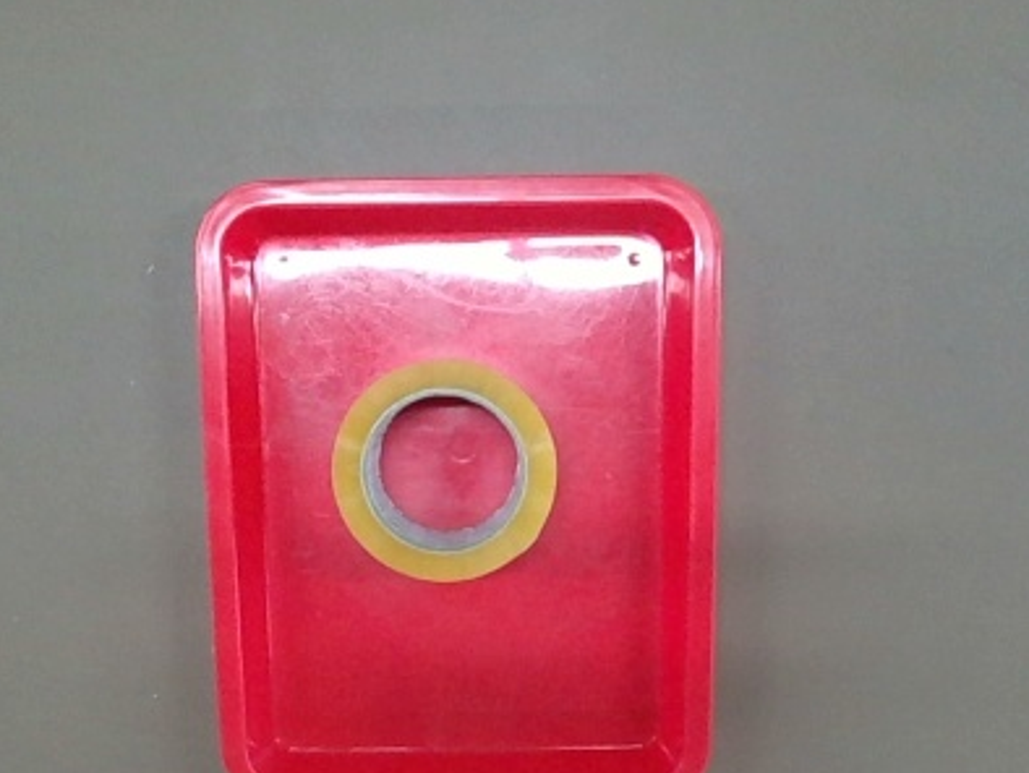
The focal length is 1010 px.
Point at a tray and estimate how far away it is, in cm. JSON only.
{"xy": [447, 688], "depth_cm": 56.9}
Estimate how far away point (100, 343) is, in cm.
54.4
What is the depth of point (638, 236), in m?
0.53
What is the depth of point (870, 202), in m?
0.53
